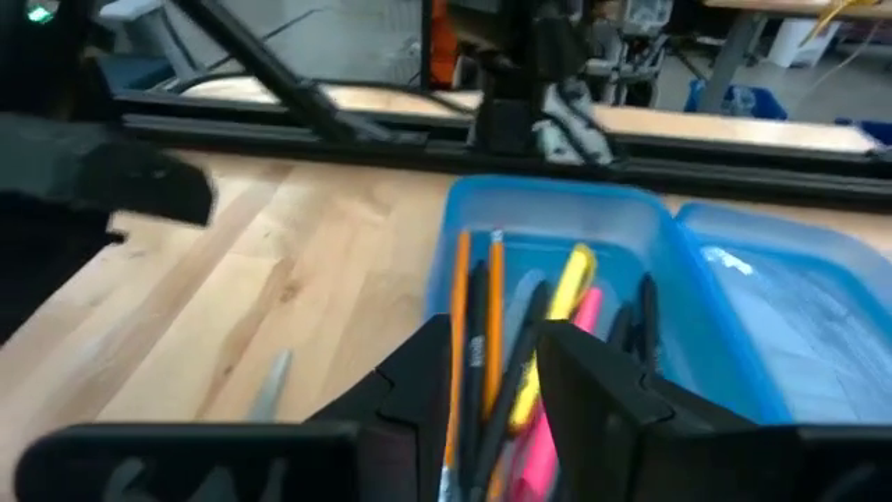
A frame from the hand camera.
Query: Is the black pen at [524, 347] less than 9 inches from where the fingers end? Yes or no?
Result: Yes
Query: Tell me whether the yellow pen at [577, 276] sits left of the fingers. Yes or no?
Result: No
Query: Given the gripper's current pointing direction, how far ahead of the fingertips is the yellow pen at [577, 276]? Answer in a sentence.
Result: The axial distance from the jaws to the yellow pen at [577, 276] is 5.8 inches.
